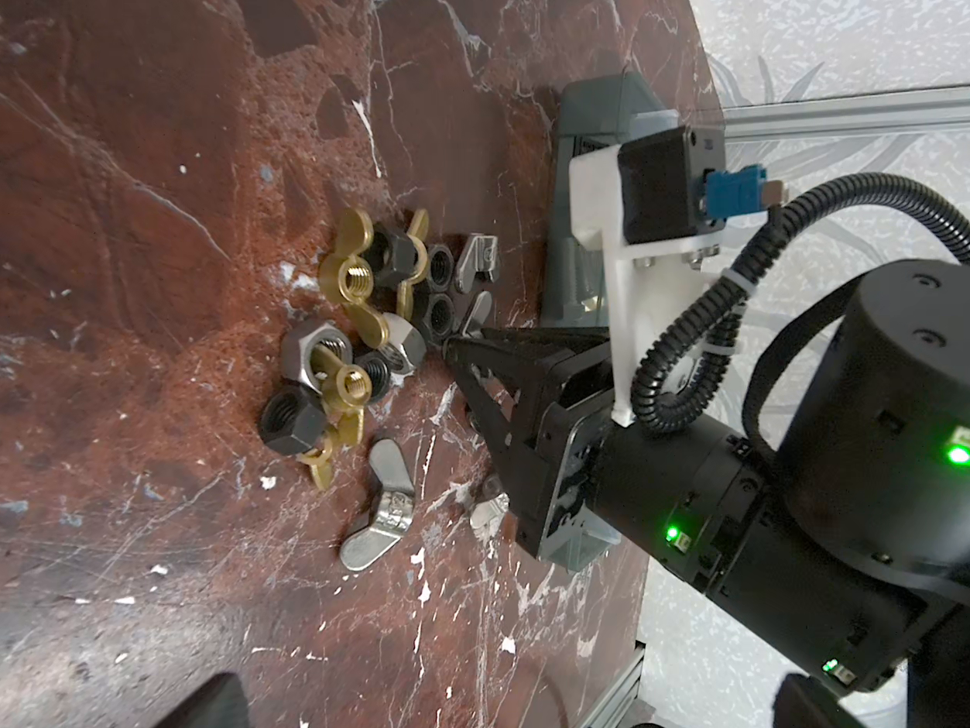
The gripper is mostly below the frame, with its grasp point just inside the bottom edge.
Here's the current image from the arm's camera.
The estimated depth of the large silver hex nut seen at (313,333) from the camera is 18.6 cm.
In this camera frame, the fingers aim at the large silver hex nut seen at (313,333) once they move up.
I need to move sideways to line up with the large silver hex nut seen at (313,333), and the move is 7.1 cm to the left.
